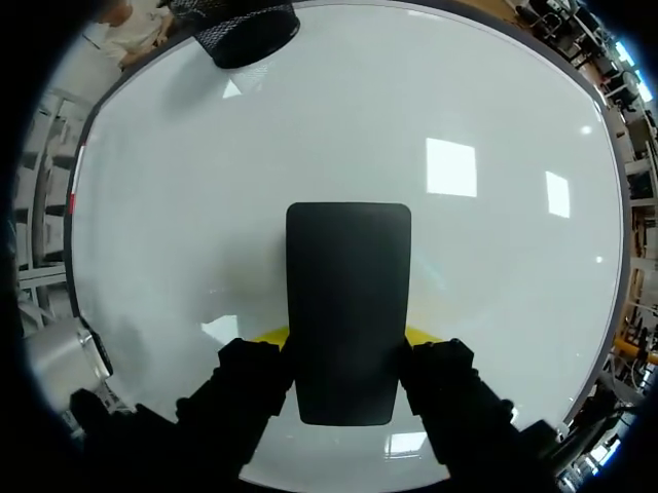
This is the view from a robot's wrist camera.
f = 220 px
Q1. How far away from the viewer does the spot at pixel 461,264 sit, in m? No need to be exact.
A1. 0.13 m

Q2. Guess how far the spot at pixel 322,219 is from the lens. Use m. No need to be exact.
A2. 0.09 m

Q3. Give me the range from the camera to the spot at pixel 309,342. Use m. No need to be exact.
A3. 0.09 m

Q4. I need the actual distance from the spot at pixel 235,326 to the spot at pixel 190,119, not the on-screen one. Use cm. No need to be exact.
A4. 16 cm

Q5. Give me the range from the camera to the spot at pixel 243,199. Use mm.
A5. 122 mm

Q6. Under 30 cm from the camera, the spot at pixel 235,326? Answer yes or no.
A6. Yes

